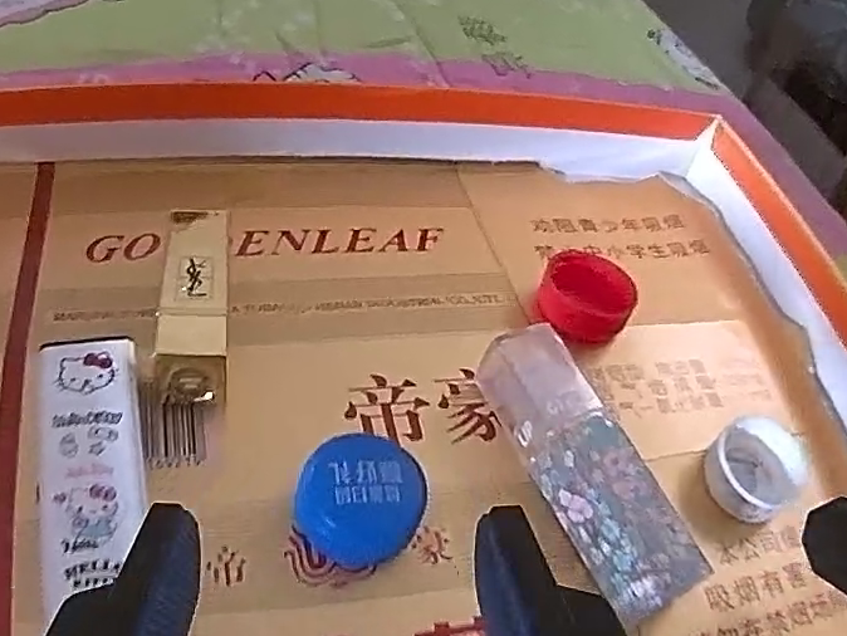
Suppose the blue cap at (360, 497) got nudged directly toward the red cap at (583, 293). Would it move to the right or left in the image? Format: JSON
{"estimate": "right"}
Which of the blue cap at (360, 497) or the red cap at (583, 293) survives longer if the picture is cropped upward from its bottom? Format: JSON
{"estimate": "the red cap"}
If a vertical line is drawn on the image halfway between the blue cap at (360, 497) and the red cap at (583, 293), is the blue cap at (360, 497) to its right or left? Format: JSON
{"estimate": "left"}
